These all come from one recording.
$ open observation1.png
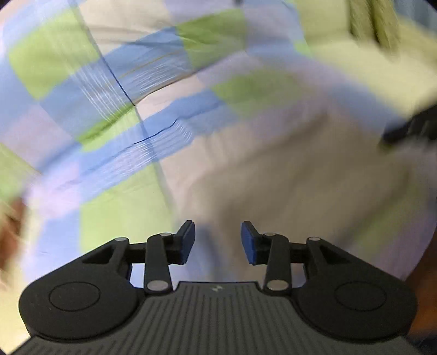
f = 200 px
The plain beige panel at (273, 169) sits 11.0 inches from the camera.
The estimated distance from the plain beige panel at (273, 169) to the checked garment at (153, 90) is 14.6 inches.
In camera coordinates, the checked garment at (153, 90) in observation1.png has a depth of 18.2 inches.
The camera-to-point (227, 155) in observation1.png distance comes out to 12.3 inches.
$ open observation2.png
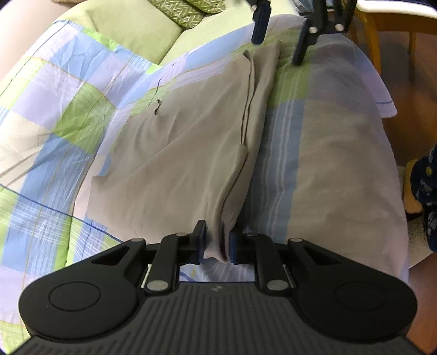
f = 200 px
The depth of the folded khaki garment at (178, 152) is 9.3 inches.
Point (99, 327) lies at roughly 1.5 inches from the camera.
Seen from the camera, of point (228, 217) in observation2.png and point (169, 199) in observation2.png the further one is point (169, 199) in observation2.png.
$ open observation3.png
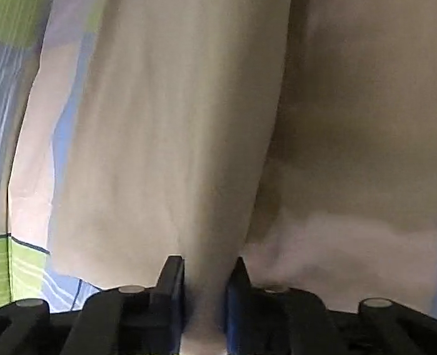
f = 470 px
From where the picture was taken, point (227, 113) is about 5.7 inches away.
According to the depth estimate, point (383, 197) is 5.6 inches from the camera.
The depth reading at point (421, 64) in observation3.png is 5.3 inches.
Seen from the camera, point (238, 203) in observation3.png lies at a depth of 5.6 inches.
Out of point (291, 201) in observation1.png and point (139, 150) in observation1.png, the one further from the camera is point (139, 150) in observation1.png.
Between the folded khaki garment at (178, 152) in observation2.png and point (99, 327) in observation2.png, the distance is 8.3 inches.
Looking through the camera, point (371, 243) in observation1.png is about 7.3 inches away.
